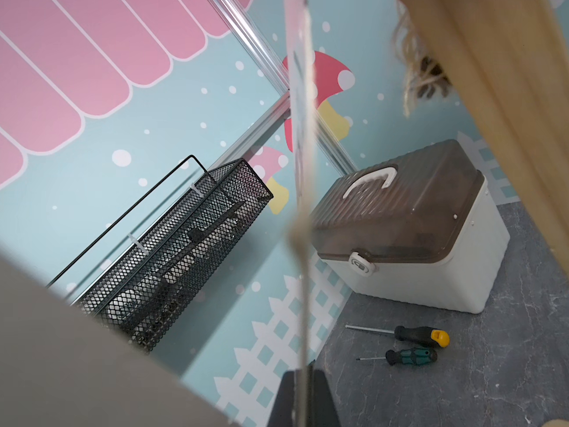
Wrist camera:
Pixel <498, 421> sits 13.0 in from the camera.
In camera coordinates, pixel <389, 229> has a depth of 17.4 in.
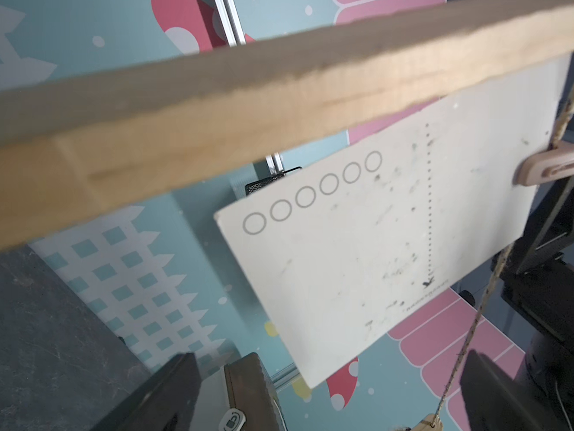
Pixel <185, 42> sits 19.4 in from the camera.
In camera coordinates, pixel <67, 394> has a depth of 18.4 in.
